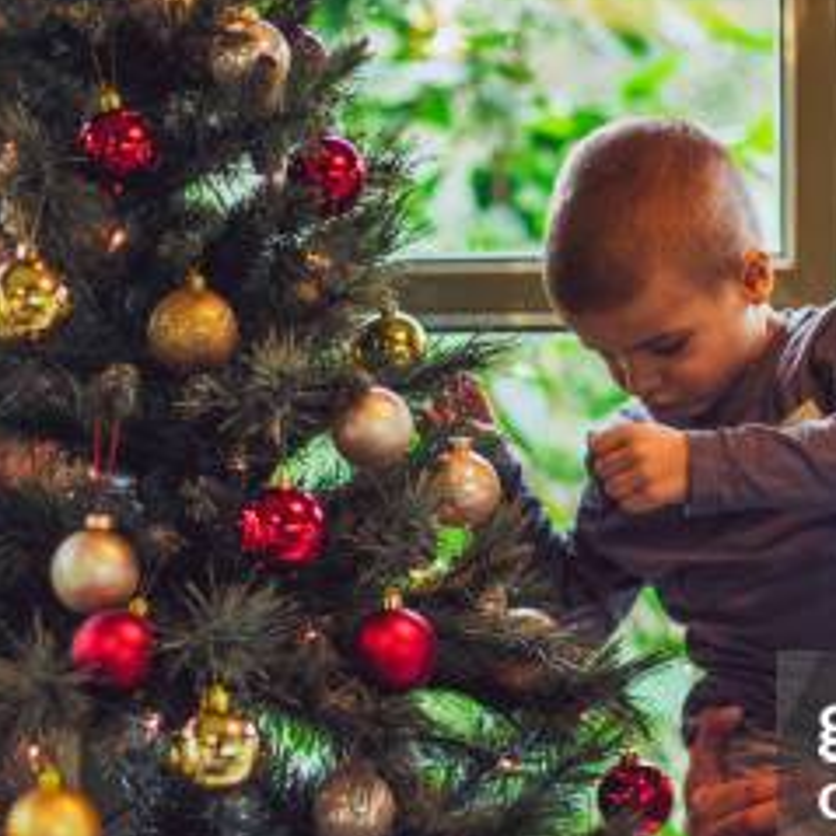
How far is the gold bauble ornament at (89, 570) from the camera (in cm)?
143.8
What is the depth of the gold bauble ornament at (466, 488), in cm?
161.2
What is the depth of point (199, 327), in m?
1.518
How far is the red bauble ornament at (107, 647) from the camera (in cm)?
142.0
